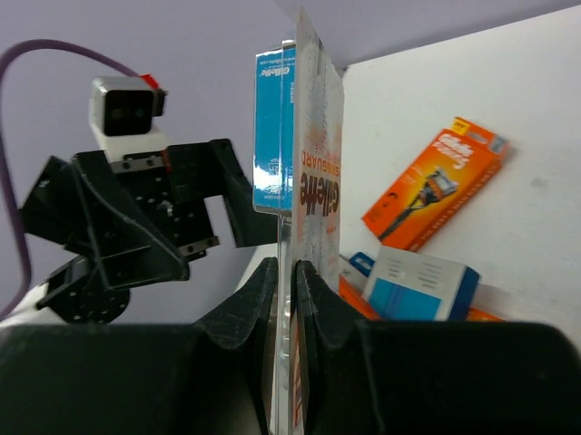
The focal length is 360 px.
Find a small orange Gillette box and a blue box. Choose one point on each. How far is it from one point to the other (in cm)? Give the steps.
Small orange Gillette box: pixel (463, 158), depth ≈ 45.6 cm
Blue box: pixel (275, 65), depth ≈ 13.9 cm
Difference in the image plane ≈ 23.0 cm
Depth difference = 45.6 - 13.9 = 31.7 cm
Distance = √(difference in the image plane² + depth difference²) = √(23.0² + 31.7²) = 39.2 cm
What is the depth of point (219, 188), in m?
0.327
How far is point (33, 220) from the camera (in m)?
0.304
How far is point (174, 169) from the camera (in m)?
0.302
